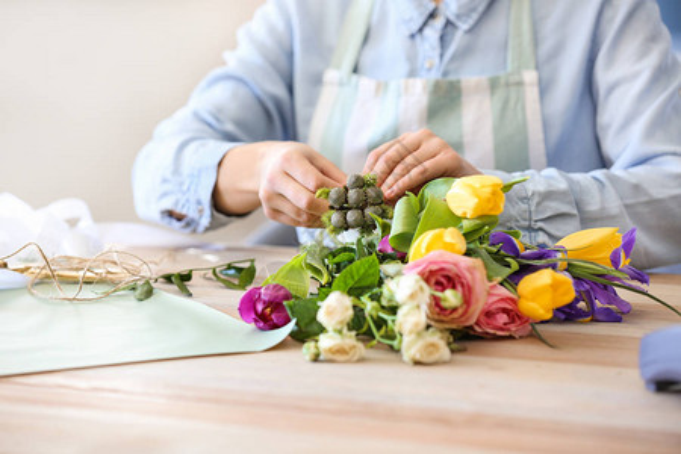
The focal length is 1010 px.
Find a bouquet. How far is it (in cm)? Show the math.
Position in the image: (436, 276)
Edge pixels: (242, 297), (642, 273)
Apparent size = sqrt((642 - 242)^2 + (297 - 273)^2) = 401 px
Physical size ≈ 33.7 cm
Depth = focal length * physical size / apparent size = 1010 * 33.7 / 401 = 84.9 cm
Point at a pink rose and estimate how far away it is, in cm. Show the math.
Position in the image: (453, 280)
Edge pixels: (433, 251), (471, 324)
Apparent size = sqrt((471 - 433)^2 + (324 - 251)^2) = 82 px
Physical size ≈ 6.4 cm
Depth = focal length * physical size / apparent size = 1010 * 6.4 / 82 = 78.8 cm
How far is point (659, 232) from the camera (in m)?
1.264
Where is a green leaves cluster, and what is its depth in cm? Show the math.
Position in the image: (182, 277)
Edge pixels: (118, 289), (254, 270)
Apparent size = sqrt((254 - 118)^2 + (289 - 270)^2) = 137 px
Physical size ≈ 15.1 cm
Depth = focal length * physical size / apparent size = 1010 * 15.1 / 137 = 111.3 cm
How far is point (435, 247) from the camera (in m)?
0.820
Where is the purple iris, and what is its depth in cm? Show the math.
Position in the image: (601, 298)
Edge pixels: (556, 317), (648, 277)
Apparent size = sqrt((648 - 556)^2 + (317 - 277)^2) = 100 px
Physical size ≈ 9.0 cm
Depth = focal length * physical size / apparent size = 1010 * 9.0 / 100 = 90.9 cm
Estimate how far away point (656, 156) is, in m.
1.325
